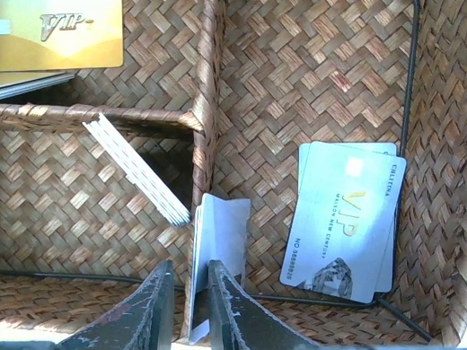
longest dimension the white credit card at (350, 184)
Measure in cm. Just the number. Answer: 8.5
What's the minimum gripper opening that fits around the white credit card at (350, 184)? Measure in cm. Just the number. Answer: 5.3
depth from camera for the white credit card at (350, 184)
Measure in cm. Just the number. Answer: 22.1
